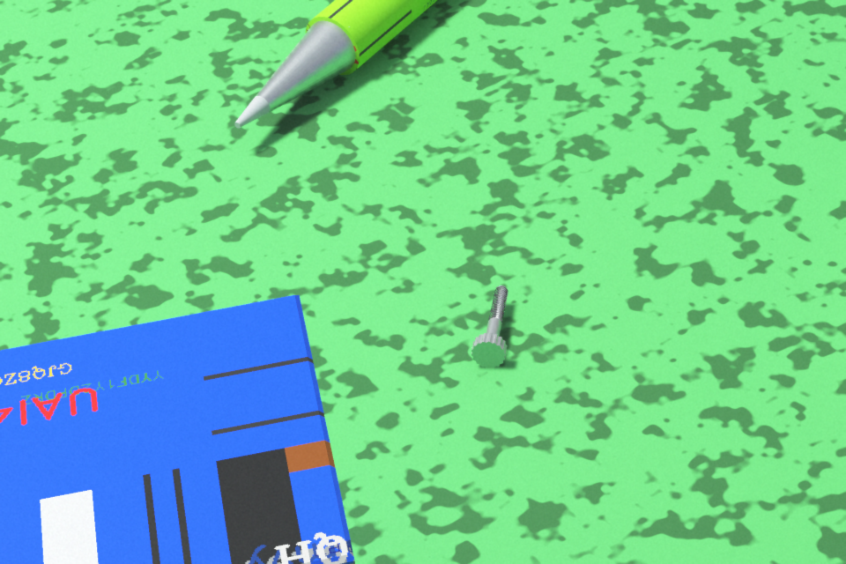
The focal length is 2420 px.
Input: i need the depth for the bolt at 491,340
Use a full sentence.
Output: The distance between the lens and the bolt at 491,340 is 19.8 in.
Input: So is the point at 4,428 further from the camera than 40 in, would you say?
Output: No
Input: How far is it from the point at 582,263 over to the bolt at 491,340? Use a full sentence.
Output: The direct distance between the point at 582,263 and the bolt at 491,340 works out to 1.5 in.
